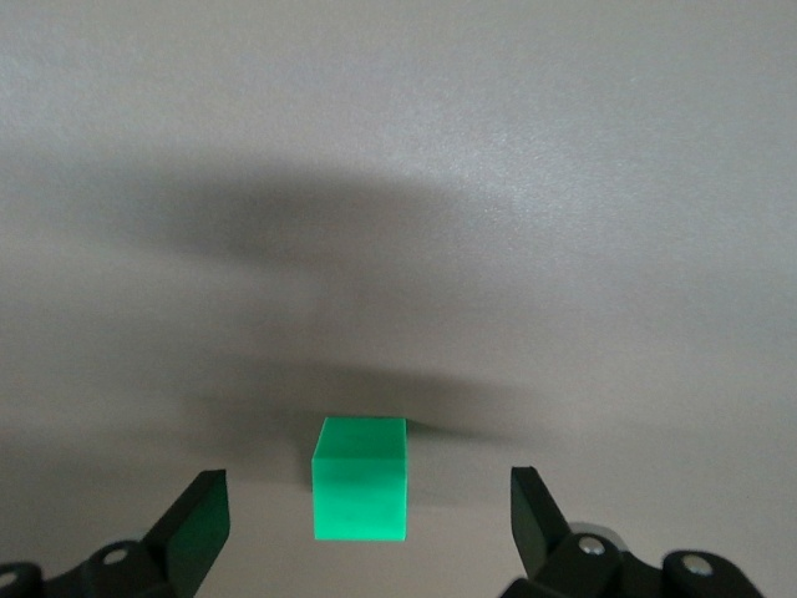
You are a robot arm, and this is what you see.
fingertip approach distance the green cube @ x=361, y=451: 1.8 cm
